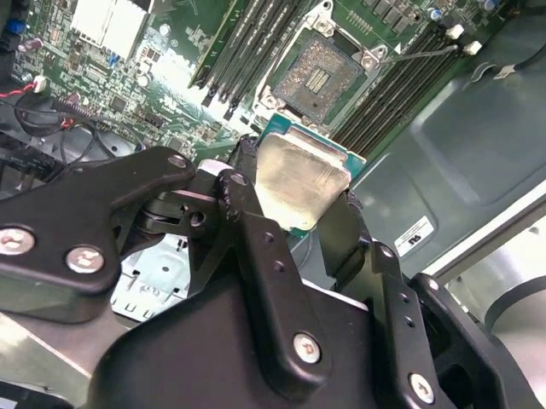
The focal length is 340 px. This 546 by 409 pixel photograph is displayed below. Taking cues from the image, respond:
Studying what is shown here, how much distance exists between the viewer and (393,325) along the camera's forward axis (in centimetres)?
8.0

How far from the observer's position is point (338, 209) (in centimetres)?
14.8

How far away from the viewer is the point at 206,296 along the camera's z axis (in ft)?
0.231

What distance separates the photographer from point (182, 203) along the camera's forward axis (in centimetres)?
10.2

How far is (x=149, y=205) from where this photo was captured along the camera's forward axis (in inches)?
3.84

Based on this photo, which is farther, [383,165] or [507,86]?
[383,165]

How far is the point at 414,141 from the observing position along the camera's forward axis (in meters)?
0.286

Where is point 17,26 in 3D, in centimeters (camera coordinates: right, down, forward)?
(-19.2, -13.4, 25.4)

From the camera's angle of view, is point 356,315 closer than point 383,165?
Yes

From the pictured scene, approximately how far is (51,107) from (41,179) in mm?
77

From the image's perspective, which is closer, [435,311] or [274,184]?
[435,311]

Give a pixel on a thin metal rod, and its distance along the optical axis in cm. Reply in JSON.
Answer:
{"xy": [435, 53], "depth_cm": 25.9}

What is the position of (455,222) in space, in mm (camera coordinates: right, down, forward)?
(113, 12, 207)

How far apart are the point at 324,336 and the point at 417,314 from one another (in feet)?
0.122

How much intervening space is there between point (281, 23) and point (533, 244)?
318 mm

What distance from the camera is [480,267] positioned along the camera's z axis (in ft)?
1.149

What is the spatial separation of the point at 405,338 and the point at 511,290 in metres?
0.317

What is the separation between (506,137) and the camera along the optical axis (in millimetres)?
209
